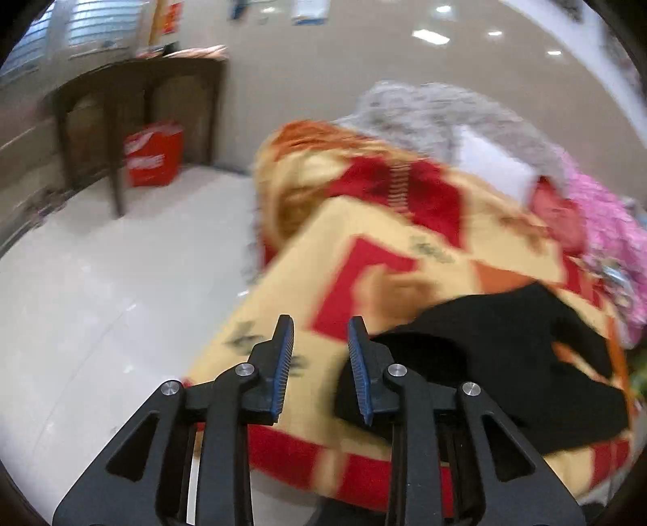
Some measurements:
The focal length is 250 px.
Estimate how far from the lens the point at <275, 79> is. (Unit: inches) 45.1
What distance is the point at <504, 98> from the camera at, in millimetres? 811
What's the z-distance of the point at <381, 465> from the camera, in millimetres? 113
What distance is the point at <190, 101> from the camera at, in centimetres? 125.3
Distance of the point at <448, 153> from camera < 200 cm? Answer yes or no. yes
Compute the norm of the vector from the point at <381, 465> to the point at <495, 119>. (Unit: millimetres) 1211
